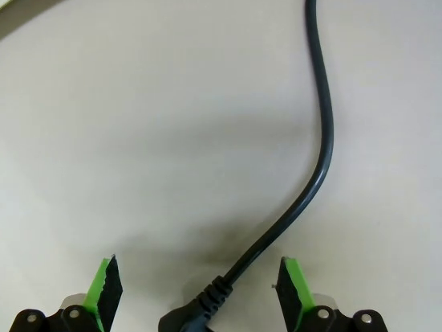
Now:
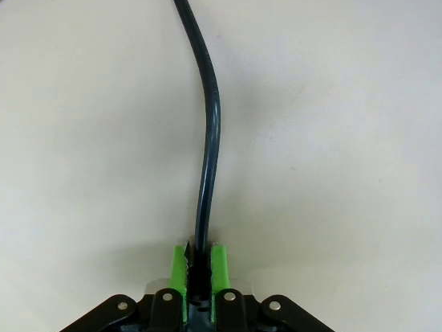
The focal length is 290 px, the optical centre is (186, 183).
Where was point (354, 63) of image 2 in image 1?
[366, 111]
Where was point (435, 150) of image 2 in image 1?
[437, 200]
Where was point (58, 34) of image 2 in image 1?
[102, 51]
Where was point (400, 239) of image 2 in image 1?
[392, 281]
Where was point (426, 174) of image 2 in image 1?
[425, 222]
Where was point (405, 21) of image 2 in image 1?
[422, 73]
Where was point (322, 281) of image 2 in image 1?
hidden
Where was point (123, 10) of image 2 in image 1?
[163, 37]
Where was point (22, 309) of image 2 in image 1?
[29, 295]
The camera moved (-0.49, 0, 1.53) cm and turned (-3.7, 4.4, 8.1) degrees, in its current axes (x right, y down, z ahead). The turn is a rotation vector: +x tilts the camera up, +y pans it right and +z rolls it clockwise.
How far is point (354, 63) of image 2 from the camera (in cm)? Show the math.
In image 1: (366, 111)
Lens distortion: too large to triangulate
Depth ≈ 12.2 cm
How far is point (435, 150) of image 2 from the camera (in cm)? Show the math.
In image 1: (437, 200)
Lens distortion: too large to triangulate
Depth ≈ 12.4 cm
